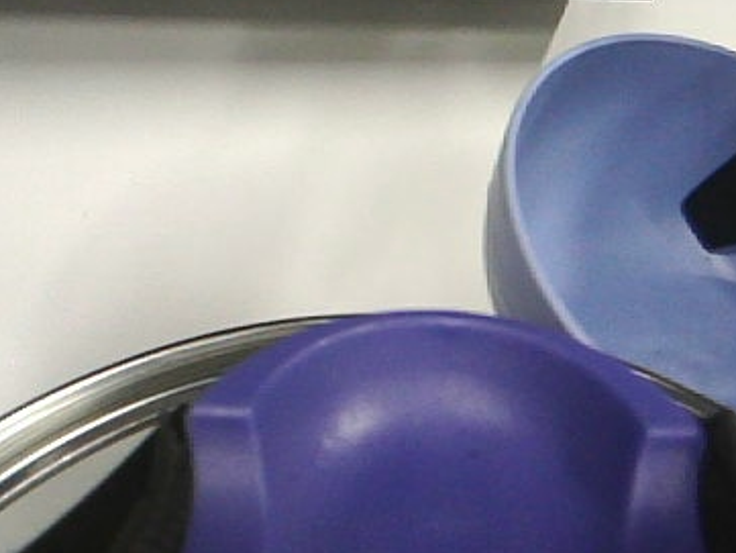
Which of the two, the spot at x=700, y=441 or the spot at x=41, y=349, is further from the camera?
the spot at x=41, y=349
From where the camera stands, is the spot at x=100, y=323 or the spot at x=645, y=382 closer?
the spot at x=645, y=382
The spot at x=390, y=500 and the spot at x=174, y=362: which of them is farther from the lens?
the spot at x=174, y=362
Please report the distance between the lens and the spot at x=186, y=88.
18.4 inches
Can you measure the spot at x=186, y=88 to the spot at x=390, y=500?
15.3 inches
